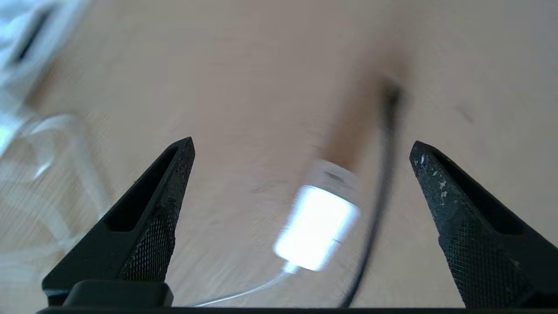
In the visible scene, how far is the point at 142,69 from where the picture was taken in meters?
0.23

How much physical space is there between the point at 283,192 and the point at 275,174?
1.6cm

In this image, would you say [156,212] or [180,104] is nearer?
[156,212]

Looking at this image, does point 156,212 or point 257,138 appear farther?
point 257,138

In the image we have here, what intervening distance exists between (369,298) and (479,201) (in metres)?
0.16

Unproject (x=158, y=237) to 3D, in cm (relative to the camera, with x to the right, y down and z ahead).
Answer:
(-3.5, 2.1, 8.1)

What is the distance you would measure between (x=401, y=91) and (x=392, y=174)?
0.06 meters

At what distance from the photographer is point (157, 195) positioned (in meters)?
0.08

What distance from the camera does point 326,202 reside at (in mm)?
217

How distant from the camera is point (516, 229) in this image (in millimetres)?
74

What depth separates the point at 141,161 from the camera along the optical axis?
23.6 centimetres

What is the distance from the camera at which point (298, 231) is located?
0.728 ft

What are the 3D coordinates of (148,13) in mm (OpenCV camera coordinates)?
(-105, -119, 225)

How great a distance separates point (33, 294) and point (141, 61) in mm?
240

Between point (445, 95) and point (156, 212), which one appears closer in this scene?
point (156, 212)

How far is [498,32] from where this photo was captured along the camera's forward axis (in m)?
0.19

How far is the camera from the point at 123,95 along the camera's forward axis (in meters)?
0.23

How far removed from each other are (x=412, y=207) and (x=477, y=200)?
0.430ft

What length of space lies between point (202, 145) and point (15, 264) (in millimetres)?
220

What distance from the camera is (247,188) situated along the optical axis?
22.4cm

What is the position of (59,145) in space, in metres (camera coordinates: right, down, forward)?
(-0.194, -0.014, 0.247)
